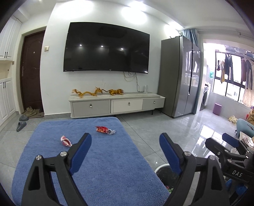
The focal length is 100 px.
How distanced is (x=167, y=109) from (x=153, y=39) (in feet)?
5.295

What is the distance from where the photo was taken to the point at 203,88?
203.1cm

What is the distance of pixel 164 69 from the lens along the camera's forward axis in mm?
1928

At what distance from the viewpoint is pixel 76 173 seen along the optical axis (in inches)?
9.93

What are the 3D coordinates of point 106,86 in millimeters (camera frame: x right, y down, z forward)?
(-347, -361, 1684)

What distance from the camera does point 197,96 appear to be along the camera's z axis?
81.57 inches

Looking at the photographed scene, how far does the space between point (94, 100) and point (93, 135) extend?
3.247 ft

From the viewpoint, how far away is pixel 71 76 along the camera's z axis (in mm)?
1364

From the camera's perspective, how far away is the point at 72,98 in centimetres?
130.4

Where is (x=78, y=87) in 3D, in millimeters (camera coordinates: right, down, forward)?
(-797, -325, 1478)

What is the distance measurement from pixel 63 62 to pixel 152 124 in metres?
1.842

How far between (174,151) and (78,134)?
506 mm

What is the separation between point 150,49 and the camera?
1.807m

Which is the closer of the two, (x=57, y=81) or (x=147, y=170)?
(x=147, y=170)

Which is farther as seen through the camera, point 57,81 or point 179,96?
point 179,96

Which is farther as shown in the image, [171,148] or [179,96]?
[179,96]

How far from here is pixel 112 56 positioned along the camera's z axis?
148.3cm
